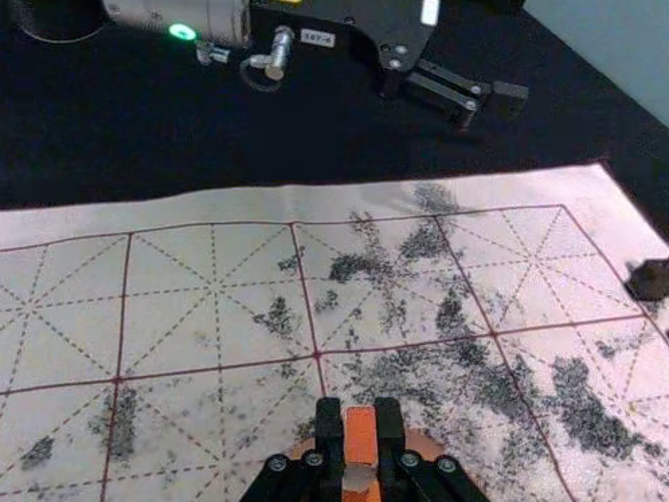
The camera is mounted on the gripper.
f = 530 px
<question>What depth does the camera see point column 489, row 157 at? Roughly is fine.</question>
<answer>413 millimeters</answer>
<question>Checking: how far is point column 306, row 59 from my camera right now? Roughly is fine.</question>
<answer>506 millimeters</answer>
<question>how far is it point column 312, row 31 to point column 306, row 59
Roughly is fine.</question>
<answer>247 millimeters</answer>
<question>What depth does the camera see point column 298, row 265 at? Roughly is fine.</question>
<answer>316 millimeters</answer>
<question>100 millimeters: is point column 312, row 31 farther than that from the camera? (Y/N)</question>
<answer>Y</answer>
<question>How far does point column 163, row 50 lie from the point of view of this shot? Roughly is fine.</question>
<answer>500 millimeters</answer>
<question>For point column 564, row 43 and point column 418, row 287, whose distance to the camera is larger?</question>
<answer>point column 564, row 43</answer>
<question>Straight-line distance, point column 564, row 43 to point column 298, row 265? Roughly is fine.</question>
<answer>459 millimeters</answer>
